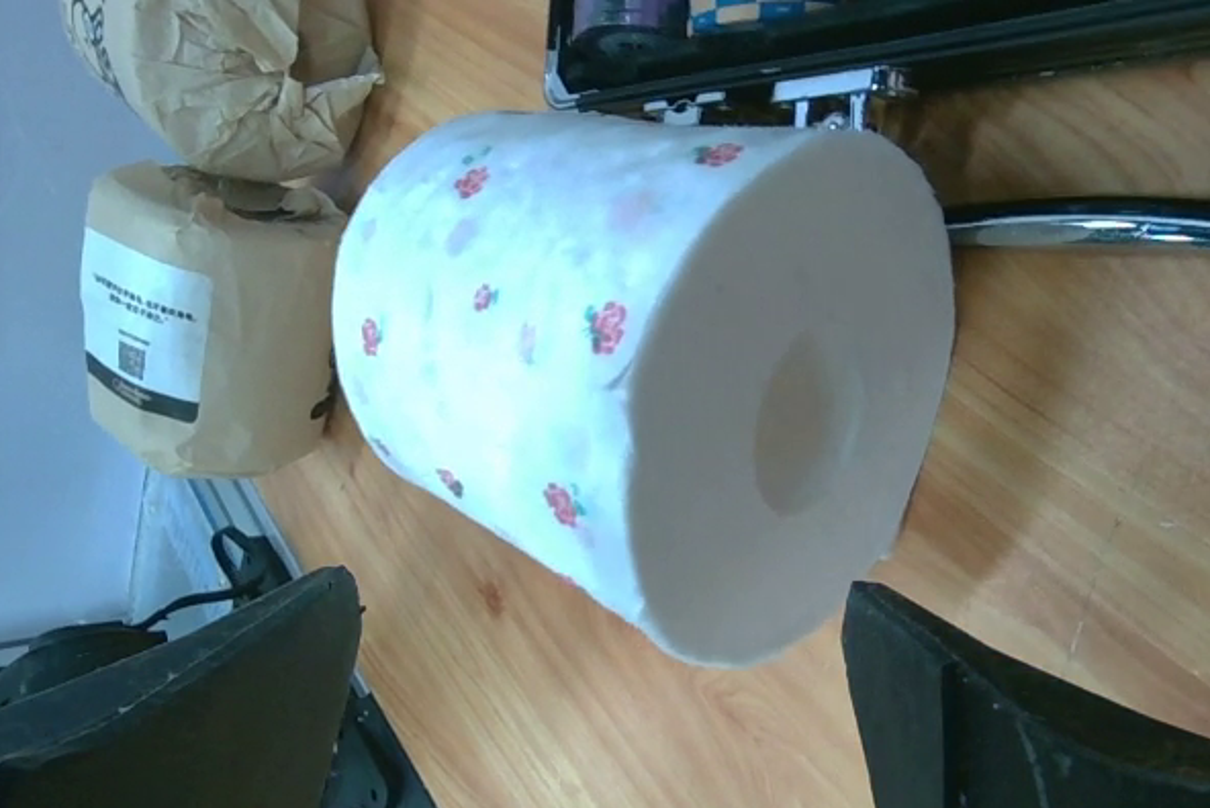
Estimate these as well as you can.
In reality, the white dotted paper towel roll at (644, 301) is 9.6 cm wide.
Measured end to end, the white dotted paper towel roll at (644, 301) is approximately 14.7 cm.
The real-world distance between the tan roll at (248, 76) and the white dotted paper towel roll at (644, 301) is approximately 29.8 cm.
